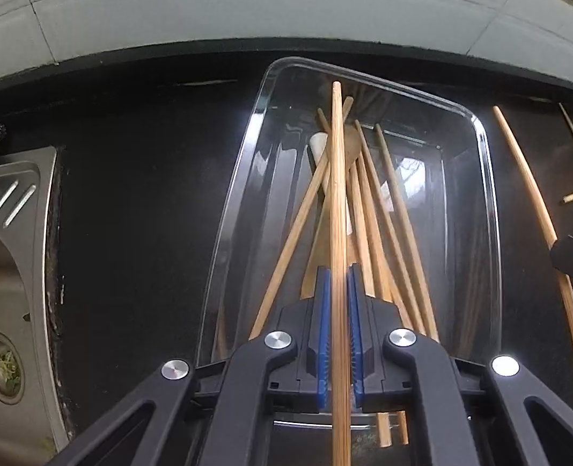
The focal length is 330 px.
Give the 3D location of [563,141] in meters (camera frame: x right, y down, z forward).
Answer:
(0.402, -0.123, 0.342)

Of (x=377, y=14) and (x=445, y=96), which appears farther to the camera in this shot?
(x=445, y=96)

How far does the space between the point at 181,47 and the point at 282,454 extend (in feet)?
1.095

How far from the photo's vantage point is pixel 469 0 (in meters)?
0.218

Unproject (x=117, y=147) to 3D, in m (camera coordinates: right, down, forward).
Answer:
(-0.147, -0.068, 0.251)

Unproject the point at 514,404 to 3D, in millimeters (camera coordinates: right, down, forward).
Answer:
(45, 38, 50)

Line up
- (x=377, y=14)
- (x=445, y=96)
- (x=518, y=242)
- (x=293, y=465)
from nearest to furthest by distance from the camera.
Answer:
(x=293, y=465) → (x=377, y=14) → (x=518, y=242) → (x=445, y=96)

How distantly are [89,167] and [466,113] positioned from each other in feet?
1.123

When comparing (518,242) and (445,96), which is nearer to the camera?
(518,242)

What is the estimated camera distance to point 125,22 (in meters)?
0.212

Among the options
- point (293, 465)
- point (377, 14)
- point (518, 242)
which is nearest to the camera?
point (293, 465)

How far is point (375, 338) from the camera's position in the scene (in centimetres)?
8.0

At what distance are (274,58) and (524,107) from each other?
349 millimetres

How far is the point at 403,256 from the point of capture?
0.829 feet

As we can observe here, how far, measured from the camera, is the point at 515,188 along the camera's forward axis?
29.7cm

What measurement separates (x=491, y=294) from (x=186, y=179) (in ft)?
0.831

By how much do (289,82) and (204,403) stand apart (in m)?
0.251

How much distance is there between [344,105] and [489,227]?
6.29 inches

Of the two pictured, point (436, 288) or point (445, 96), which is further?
point (445, 96)

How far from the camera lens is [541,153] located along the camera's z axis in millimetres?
322

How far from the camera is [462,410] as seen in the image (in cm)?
5.3

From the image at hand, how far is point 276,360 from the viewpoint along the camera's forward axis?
76mm

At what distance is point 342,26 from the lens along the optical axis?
0.842 ft
